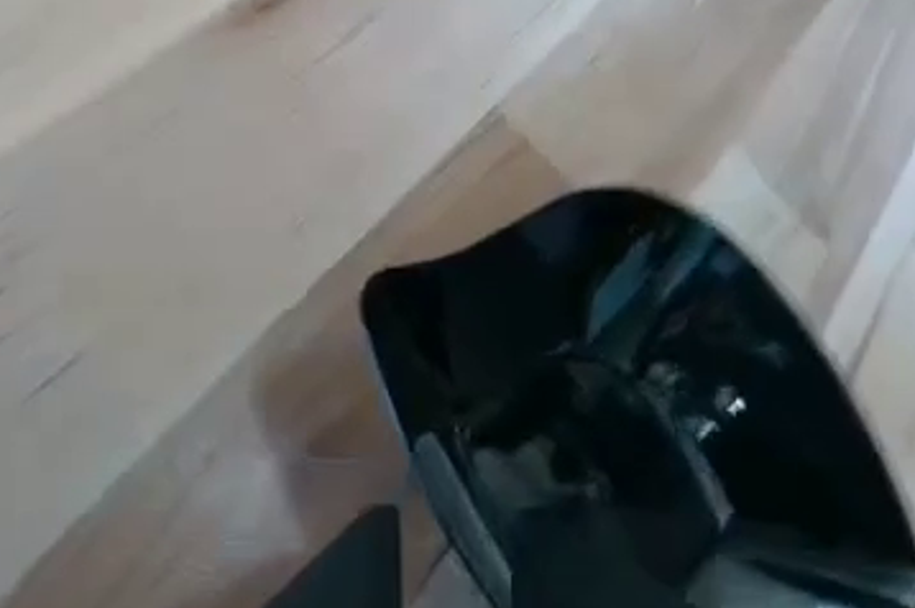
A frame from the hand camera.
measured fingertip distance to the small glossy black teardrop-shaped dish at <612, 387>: 3.4 cm
